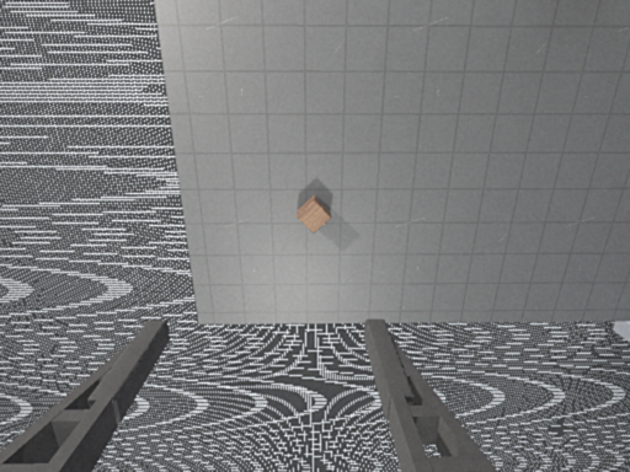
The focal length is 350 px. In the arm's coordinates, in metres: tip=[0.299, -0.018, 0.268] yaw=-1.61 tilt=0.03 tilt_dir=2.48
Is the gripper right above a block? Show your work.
Block: at (314, 214)
Going straight down, the gripper lands at: (295, 180)
Error right in the image ≈ 0.021 m
Error up in the image ≈ -0.032 m
Image right, in the arm's axes = (cos(yaw), sin(yaw)) = (cos(-1.61), sin(-1.61)) = (-0.039, -0.999)
Image up, in the arm's axes = (-sin(yaw), cos(yaw)) = (0.999, -0.039)
Move = error right × image right + error up × image up = 0.021 × (-0.039, -0.999) + (-0.032) × (0.999, -0.039) = (-0.033, -0.020) m
New position = tip + move = (0.299, -0.018) + (-0.033, -0.020) = (0.266, -0.038) m
Length of the move = √((-0.033)² + (-0.020)²) = 0.039 m
Lined up (within 0.02 m)? 0.039 ≥ 0.02, so no
